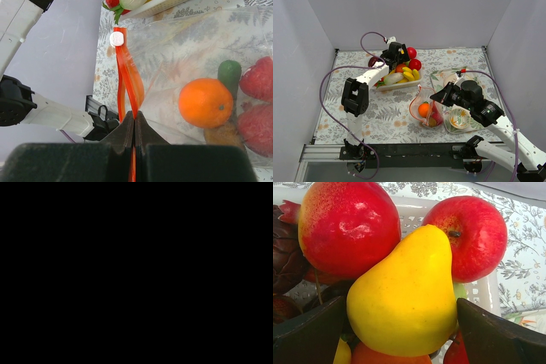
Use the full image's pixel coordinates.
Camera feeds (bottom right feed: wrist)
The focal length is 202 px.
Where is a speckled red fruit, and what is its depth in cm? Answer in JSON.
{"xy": [347, 222], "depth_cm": 12.1}
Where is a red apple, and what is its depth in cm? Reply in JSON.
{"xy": [473, 238], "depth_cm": 15.6}
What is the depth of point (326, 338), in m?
0.11
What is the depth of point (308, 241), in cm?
12.6
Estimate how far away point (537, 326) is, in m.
0.36
